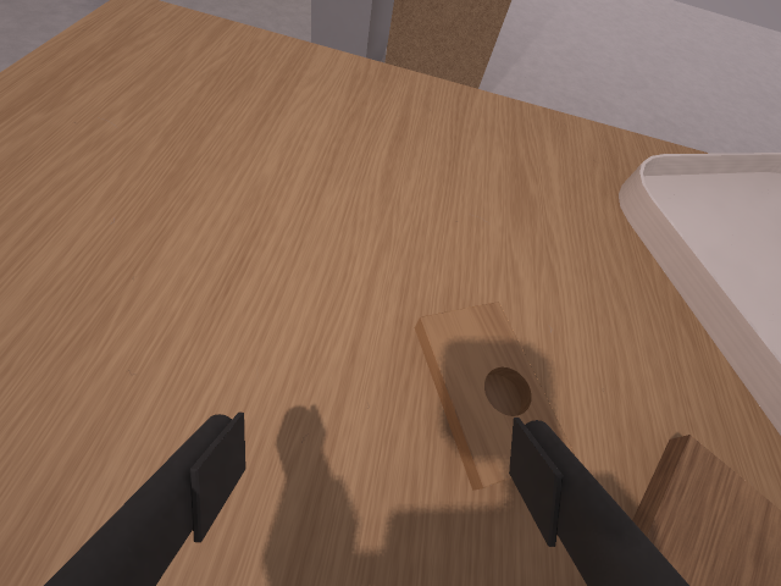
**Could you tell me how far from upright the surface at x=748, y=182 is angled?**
90 degrees.

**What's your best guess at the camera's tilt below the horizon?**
57 degrees.

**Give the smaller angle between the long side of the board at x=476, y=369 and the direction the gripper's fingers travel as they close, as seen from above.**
72 degrees.

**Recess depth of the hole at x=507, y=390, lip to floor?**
1.0 centimeters.

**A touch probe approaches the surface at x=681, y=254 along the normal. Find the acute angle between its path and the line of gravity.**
90 degrees.

